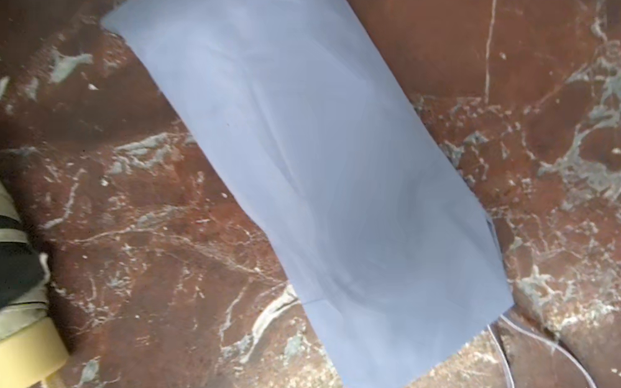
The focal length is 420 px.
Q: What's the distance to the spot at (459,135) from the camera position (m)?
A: 0.162 m.
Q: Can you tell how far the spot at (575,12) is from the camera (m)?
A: 0.143 m.
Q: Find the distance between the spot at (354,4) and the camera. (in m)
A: 0.171 m.
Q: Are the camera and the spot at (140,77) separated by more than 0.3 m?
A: No.
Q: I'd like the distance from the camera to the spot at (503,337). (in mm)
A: 164 mm.
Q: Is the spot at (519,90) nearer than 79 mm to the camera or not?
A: No.
